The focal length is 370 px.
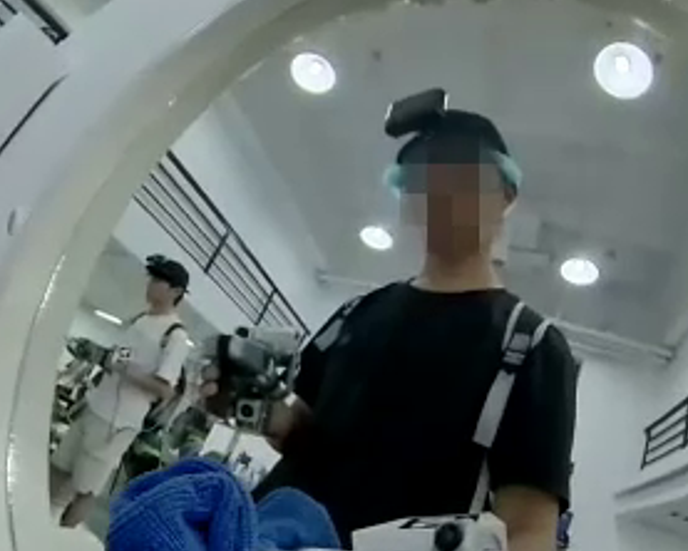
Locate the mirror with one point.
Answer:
(458, 217)

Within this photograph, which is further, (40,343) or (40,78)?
(40,78)

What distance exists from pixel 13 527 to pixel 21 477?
0.117 ft

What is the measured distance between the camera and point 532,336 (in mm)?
563

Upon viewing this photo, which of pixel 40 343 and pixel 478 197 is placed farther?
pixel 478 197

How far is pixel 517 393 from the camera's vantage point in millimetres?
509

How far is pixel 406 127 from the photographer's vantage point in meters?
0.631

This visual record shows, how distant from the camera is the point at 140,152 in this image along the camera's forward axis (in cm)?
31.9

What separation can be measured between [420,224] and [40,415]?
2.151ft

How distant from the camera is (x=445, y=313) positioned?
2.083 feet

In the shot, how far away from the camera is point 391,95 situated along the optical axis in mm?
4584

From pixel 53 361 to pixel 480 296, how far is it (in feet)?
2.025

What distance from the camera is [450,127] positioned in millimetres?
671

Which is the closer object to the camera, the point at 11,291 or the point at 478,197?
the point at 11,291

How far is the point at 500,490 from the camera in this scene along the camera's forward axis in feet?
1.504

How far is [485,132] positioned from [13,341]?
74.3 cm

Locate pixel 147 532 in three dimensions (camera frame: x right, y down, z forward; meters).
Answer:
(-0.040, 0.057, 0.062)

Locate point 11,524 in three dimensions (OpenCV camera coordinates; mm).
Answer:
(-169, 130, 116)
